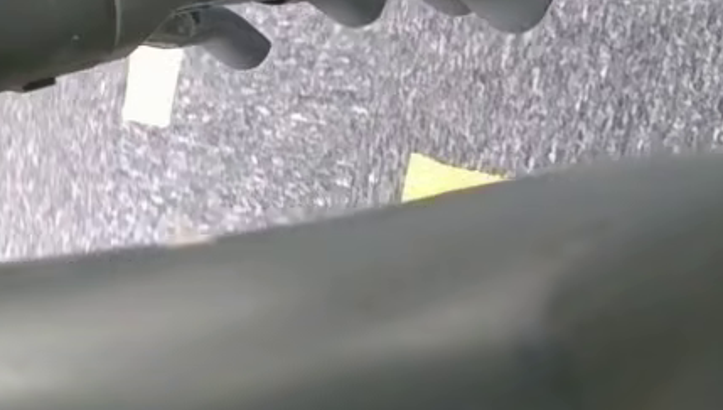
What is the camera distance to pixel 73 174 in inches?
44.21

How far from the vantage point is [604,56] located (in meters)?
0.63

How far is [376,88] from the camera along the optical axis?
2.559 ft

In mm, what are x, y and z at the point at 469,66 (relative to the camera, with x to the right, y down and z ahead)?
(105, -136, 714)

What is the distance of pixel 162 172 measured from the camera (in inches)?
39.04

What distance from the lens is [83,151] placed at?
1114mm

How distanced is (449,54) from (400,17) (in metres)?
0.08

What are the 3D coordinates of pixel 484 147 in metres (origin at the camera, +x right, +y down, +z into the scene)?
(0.117, -0.055, 0.699)

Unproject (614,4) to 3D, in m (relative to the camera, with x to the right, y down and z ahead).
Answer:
(0.218, -0.174, 0.628)

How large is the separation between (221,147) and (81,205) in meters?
0.32

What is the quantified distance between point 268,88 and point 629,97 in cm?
43.2

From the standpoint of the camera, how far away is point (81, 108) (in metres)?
1.12

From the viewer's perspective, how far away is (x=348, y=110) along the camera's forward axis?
0.80 m

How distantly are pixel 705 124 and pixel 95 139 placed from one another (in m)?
0.85

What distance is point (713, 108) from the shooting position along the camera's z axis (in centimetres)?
57.4

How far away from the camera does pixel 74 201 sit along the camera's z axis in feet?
3.67

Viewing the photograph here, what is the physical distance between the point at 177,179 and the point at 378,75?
1.124 ft
